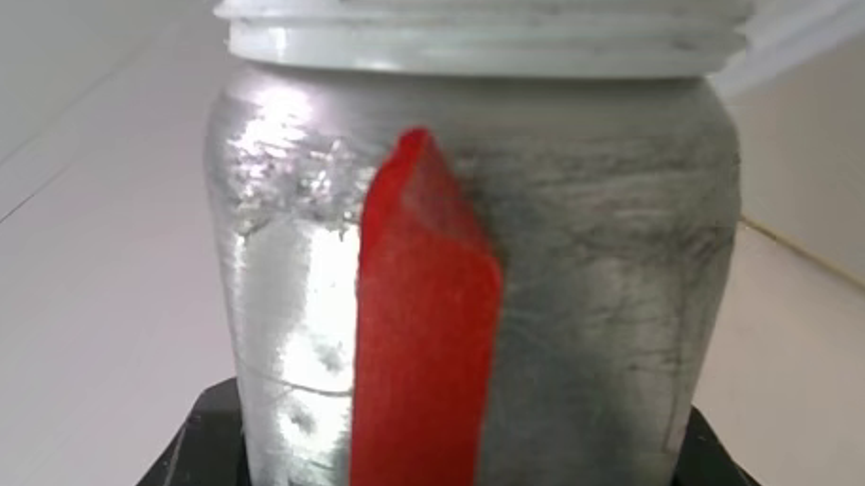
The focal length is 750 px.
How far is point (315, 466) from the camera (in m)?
0.061
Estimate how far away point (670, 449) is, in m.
0.064
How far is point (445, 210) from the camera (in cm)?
5.4
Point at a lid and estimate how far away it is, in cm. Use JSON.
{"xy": [551, 27], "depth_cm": 5.3}
